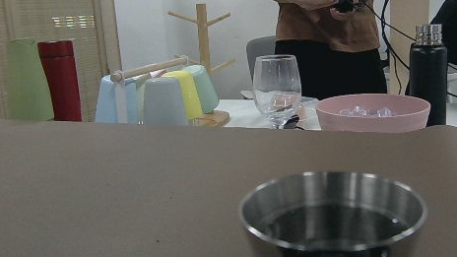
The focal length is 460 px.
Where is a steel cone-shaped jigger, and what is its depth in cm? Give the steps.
Location: (332, 235)
Opposite edges: (253, 254), (410, 254)
Span in the image = 410 - 253 = 157 px
Actual span ~ 4.6 cm
Distance from the camera = focal length * actual span / span in the image = 460 * 4.6 / 157 = 13.5 cm
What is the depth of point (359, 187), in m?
0.14
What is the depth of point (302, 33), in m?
1.59
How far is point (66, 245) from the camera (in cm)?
33.9
